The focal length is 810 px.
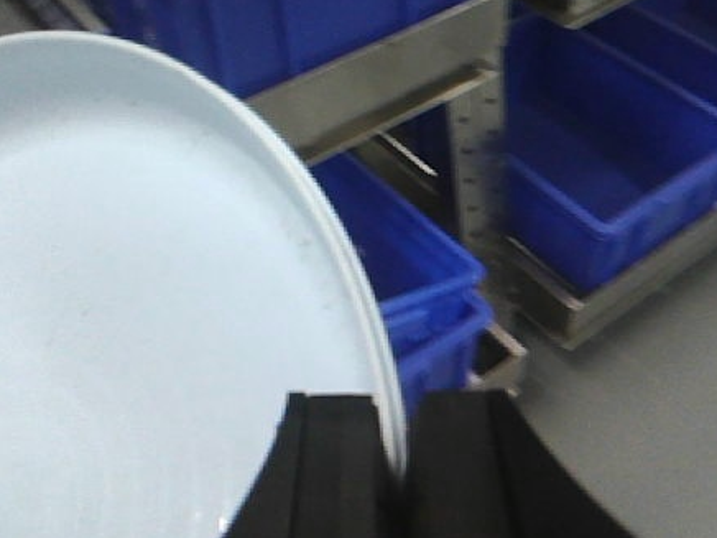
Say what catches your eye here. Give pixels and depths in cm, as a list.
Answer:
- plate [83,357]: 21.3 cm

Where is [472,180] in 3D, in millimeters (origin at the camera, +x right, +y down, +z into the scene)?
(152, -118, 1072)

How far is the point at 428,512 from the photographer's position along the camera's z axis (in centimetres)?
9.3

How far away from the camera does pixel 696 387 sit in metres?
1.276

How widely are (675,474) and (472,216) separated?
0.464 m

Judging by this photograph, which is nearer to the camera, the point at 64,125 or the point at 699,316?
the point at 64,125

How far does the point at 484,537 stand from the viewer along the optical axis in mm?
88

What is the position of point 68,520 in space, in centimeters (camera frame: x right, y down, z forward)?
(-7.1, 6.2, 20.8)

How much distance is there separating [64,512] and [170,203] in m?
0.083

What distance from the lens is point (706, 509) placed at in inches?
43.30

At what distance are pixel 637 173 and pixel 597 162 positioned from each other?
7.6 centimetres

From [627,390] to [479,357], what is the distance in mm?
251

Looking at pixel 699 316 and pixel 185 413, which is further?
pixel 699 316

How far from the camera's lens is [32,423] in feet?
0.712

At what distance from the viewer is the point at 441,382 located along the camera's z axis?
41.05 inches

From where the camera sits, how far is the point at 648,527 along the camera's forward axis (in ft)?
3.600

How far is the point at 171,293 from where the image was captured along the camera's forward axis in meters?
0.214

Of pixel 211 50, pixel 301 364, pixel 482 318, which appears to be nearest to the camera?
pixel 301 364
